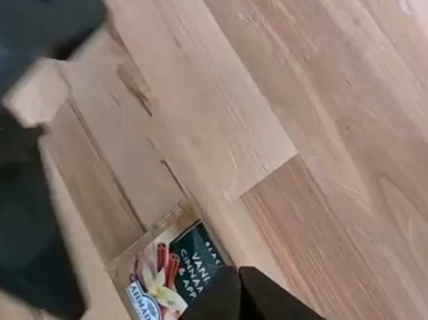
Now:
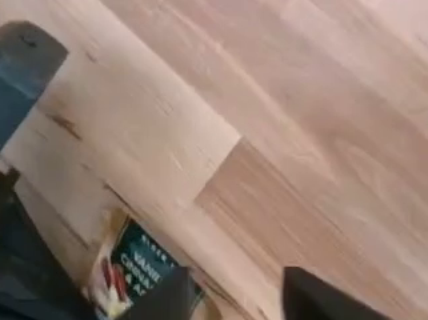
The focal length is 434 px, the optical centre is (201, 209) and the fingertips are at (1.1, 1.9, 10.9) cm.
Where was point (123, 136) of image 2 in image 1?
[190, 121]
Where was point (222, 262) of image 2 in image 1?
[252, 261]
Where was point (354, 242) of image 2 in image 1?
[373, 273]
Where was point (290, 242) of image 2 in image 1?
[316, 257]
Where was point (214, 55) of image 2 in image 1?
[290, 71]
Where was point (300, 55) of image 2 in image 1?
[371, 94]
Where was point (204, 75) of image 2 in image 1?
[277, 86]
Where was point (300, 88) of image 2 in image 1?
[362, 124]
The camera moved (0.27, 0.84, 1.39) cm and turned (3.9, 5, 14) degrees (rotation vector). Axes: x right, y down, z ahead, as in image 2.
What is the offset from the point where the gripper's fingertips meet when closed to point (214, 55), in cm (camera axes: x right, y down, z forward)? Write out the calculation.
Same point in image 1: (290, 71)
Lens distortion: small
With the camera's turn undone = (290, 71) rotated by (-3.9, -5, -14) degrees = (219, 92)
Parallax in y = 92 − 55 = 37 px
Pixels from centre = 92 − 209 = -117 px
Depth = (focal length × move down − pixels from centre × move ahead) ÷ parallax = (434 × 0.84 − (-117) × 1.39) ÷ 37 = (364.56 − (-162.63)) ÷ 37 = 527.19 ÷ 37 = 14.2 cm
Right of the camera = (x − centre x) × depth ÷ focal length = (214 − 201) × 14.2 ÷ 434 = 0.4 cm
Down from the camera = (y − centre y) × depth ÷ focal length = (55 − 209) × 14.2 ÷ 434 = -5.0 cm
From the fingertips = (right, down, depth) − fingertips = (0.4, -5.0, 14.2) − (1.1, 1.9, 10.9) = (-0.7, -6.9, 3.3) cm
Is that point where the fingertips would close? no
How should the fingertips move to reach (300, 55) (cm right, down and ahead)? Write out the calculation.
Same point in image 1: (371, 94)
Lens distortion: small
With the camera's turn undone = (371, 94) rotated by (-3.9, -5, -14) degrees = (299, 96)
Parallax in y = 96 − 55 = 41 px
Pixels from centre = 96 − 209 = -113 px
Depth = (focal length × move down − pixels from centre × move ahead) ÷ parallax = (434 × 0.84 − (-113) × 1.39) ÷ 41 = (364.56 − (-157.07)) ÷ 41 = 521.63 ÷ 41 = 12.7 cm
Right of the camera = (x − centre x) × depth ÷ focal length = (300 − 201) × 12.7 ÷ 434 = 2.9 cm
Down from the camera = (y − centre y) × depth ÷ focal length = (55 − 209) × 12.7 ÷ 434 = -4.5 cm
From the fingertips = (right, down, depth) − fingertips = (2.9, -4.5, 12.7) − (1.1, 1.9, 10.9) = (1.8, -6.4, 1.8) cm
Is that point where the fingertips would close? no
